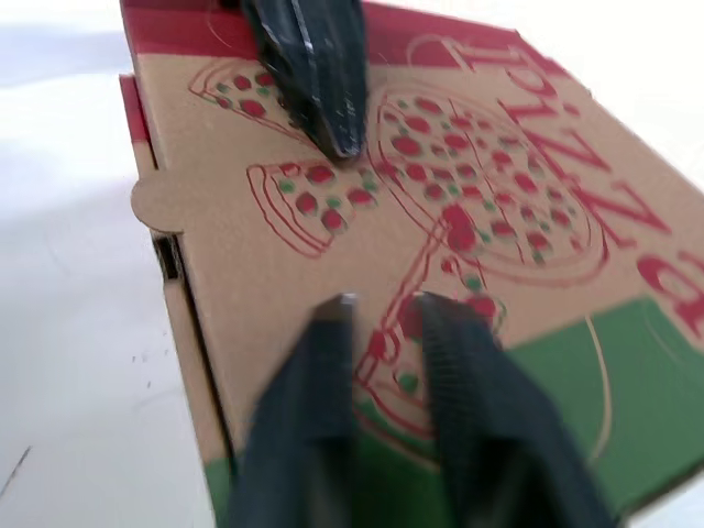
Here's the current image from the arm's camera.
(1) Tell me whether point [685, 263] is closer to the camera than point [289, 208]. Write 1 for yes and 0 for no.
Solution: 0
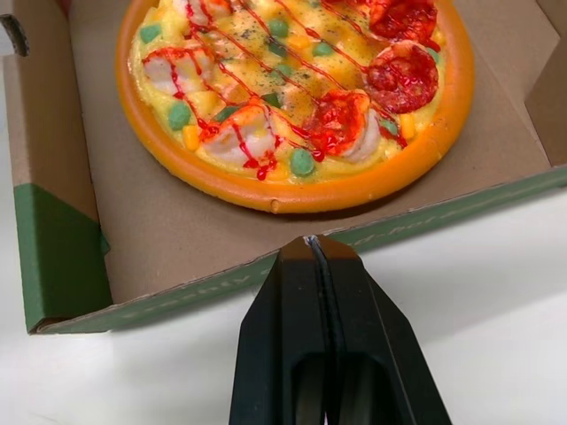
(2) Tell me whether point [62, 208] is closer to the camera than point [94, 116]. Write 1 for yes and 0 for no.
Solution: 1
